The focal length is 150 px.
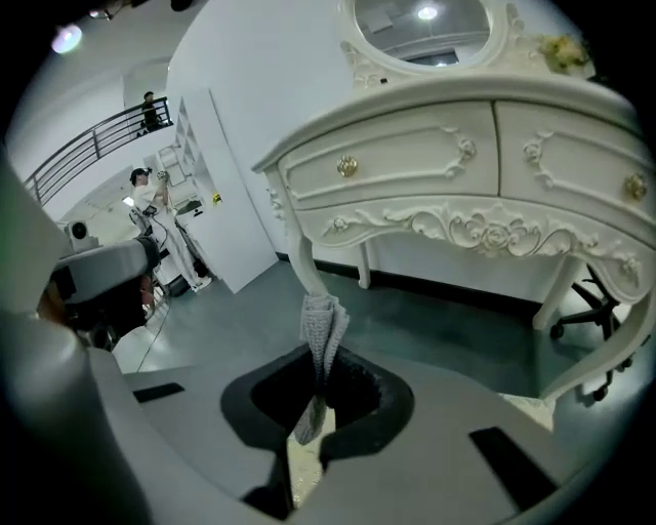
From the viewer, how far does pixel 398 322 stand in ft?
2.26

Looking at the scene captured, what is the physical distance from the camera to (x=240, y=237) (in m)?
1.28

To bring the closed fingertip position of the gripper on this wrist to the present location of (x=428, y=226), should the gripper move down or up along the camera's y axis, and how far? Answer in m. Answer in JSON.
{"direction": "up", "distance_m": 0.111}

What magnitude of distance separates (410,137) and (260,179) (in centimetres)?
117.4

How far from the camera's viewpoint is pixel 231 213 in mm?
1182

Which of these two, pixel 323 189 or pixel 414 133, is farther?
pixel 323 189

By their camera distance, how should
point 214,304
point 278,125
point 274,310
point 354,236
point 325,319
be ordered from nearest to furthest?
point 325,319 → point 354,236 → point 278,125 → point 274,310 → point 214,304

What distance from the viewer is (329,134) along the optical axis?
7.72 inches

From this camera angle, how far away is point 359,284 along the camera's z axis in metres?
0.94

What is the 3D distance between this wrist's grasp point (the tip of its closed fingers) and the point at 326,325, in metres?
0.02

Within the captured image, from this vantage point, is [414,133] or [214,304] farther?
[214,304]

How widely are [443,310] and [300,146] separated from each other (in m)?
0.86

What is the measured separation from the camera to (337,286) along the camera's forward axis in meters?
1.02

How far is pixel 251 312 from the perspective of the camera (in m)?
1.07

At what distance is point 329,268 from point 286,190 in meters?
0.81

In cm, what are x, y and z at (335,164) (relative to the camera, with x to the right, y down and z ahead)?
(1.4, -16.0, 22.2)

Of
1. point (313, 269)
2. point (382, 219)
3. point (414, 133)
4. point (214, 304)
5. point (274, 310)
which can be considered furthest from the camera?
point (214, 304)

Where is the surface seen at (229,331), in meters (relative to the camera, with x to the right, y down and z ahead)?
(-0.711, 0.487, 0.972)

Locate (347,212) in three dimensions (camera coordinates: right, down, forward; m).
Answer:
(0.038, -0.093, 0.266)

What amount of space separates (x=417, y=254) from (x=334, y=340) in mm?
718

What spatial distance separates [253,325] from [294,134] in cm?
108.2

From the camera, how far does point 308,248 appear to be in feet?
1.55

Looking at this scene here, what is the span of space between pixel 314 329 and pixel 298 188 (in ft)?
0.92

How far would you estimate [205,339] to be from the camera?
951mm

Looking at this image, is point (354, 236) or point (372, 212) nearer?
point (372, 212)

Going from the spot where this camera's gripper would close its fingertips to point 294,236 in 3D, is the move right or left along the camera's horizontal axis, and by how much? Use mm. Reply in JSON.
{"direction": "left", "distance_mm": 85}

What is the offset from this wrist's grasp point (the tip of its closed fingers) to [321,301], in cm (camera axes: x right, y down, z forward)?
(0.3, -2.6, 0.4)
